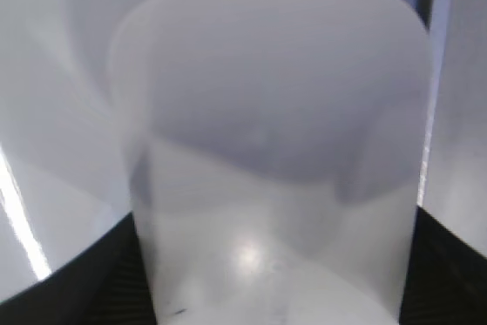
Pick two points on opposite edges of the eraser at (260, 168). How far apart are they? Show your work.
Actual size: about 6.1 cm
Opposite edges: (128, 168), (419, 168)
Size in the image = 419 - 128 = 291 px
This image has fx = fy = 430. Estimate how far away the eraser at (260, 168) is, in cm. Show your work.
Distance from the camera = focal length * actual size / size in the image = 430 * 6.1 / 291 = 9.0 cm
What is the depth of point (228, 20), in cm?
8.0
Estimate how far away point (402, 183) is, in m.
0.092
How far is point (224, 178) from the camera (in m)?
0.090
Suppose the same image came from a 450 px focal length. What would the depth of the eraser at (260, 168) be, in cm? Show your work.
Distance from the camera = focal length * actual size / size in the image = 450 * 6.1 / 291 = 9.4 cm
